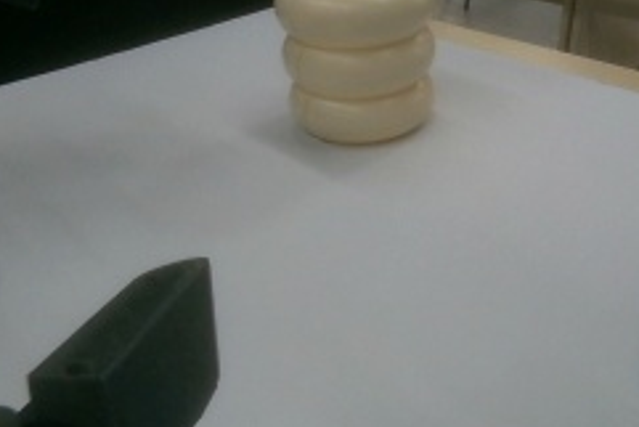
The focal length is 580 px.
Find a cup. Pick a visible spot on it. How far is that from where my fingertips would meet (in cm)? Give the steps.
Where the fingertips would meet: pixel (424, 282), depth ≈ 11.2 cm
Cup: pixel (356, 49), depth ≈ 35.0 cm
Forward = object depth - fingertip depth = 35.0 - 11.2 = 23.8 cm
Right of the fingertips ≈ -2.2 cm
Down from the fingertips ≈ -12.8 cm
Distance = √(forward² + right² + down²) = √(23.8² + (-2.2)² + (-12.8)²) = 27.1 cm
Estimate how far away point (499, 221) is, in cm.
31.7
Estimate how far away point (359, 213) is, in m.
0.330
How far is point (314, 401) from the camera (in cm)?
22.9
